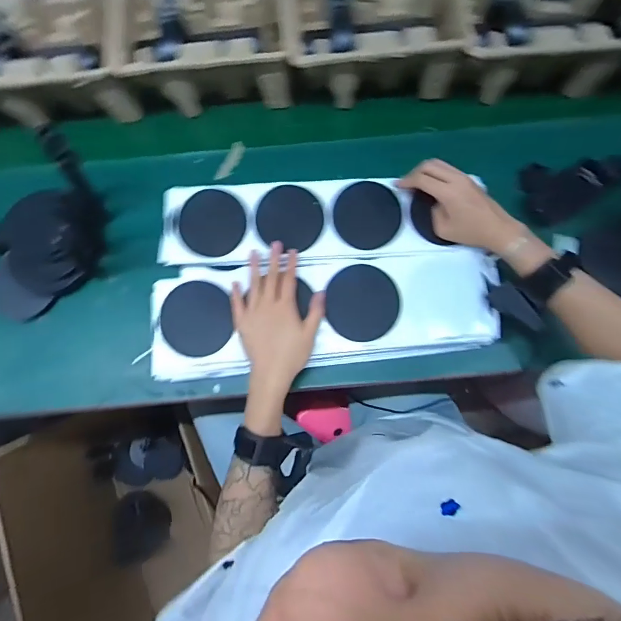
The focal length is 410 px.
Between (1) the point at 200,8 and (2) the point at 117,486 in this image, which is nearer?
(1) the point at 200,8

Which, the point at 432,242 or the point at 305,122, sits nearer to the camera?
the point at 432,242

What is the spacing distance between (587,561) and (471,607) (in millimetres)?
69

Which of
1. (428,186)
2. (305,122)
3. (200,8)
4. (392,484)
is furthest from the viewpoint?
(305,122)

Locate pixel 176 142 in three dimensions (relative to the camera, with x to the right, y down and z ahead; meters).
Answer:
(-0.212, -0.269, 0.645)

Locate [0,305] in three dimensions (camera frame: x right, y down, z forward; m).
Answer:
(-0.405, -0.008, 0.550)

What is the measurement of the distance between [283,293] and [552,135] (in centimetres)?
44.2

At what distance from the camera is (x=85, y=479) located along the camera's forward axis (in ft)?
3.328

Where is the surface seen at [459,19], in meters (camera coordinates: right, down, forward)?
(0.193, -0.376, 0.504)

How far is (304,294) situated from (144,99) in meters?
0.395

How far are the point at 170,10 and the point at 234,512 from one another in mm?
638

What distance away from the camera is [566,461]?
26.3 cm

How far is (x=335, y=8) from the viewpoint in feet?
1.749

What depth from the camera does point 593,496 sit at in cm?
23.0

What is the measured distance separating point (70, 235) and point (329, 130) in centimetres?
40.1

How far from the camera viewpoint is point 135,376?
0.543 metres

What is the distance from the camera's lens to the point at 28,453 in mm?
867

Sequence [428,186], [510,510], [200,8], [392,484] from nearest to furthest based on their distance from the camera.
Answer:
[510,510] < [392,484] < [428,186] < [200,8]

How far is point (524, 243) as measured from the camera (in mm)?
455

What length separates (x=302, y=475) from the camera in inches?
17.56

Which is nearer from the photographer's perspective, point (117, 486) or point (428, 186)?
point (428, 186)

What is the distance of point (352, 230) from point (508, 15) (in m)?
0.353

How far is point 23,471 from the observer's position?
33.76 inches
